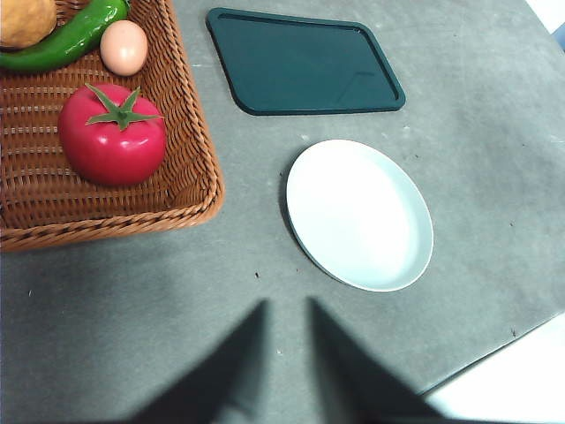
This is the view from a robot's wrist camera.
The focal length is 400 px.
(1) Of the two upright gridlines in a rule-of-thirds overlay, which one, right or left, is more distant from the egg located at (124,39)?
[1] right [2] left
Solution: 1
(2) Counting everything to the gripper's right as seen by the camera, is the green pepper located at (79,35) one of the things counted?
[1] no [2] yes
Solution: 1
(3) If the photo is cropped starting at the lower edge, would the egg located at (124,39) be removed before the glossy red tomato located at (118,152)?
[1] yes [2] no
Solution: 2
